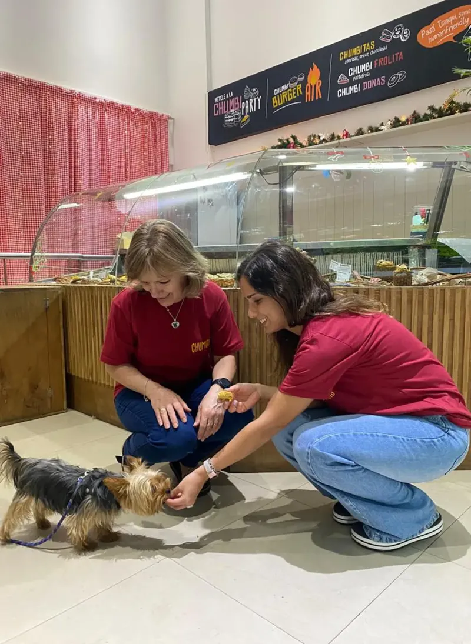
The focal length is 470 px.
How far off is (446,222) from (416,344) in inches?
46.6

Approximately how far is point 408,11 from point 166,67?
3.43 meters

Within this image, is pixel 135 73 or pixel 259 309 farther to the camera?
pixel 135 73

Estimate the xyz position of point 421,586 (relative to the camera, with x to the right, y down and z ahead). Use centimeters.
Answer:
(52, 74, 130)

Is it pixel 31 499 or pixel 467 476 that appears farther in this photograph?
pixel 467 476

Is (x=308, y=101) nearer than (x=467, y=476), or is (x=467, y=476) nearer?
(x=467, y=476)

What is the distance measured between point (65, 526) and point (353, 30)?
196 inches

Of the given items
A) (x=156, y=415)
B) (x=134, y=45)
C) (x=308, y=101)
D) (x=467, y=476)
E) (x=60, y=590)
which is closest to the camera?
(x=60, y=590)

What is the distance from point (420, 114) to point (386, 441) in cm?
366

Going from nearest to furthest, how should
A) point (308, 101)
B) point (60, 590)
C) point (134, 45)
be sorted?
point (60, 590)
point (308, 101)
point (134, 45)

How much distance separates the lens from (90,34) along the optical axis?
5594mm

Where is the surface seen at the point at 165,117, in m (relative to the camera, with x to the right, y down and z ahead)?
(-0.95, -2.78, 6.33)

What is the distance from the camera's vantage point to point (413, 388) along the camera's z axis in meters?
1.41

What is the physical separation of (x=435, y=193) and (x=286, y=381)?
161cm

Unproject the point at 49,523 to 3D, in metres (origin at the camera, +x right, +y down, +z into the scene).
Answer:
(-0.66, 0.72, 1.65)

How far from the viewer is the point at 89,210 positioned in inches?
149

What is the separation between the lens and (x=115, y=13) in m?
5.81

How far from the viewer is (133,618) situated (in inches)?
47.2

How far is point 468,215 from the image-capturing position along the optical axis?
2.34m

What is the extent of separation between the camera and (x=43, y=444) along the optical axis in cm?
248

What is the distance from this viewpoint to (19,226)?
4855 mm

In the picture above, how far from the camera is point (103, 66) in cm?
570

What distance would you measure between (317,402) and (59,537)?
1002 mm
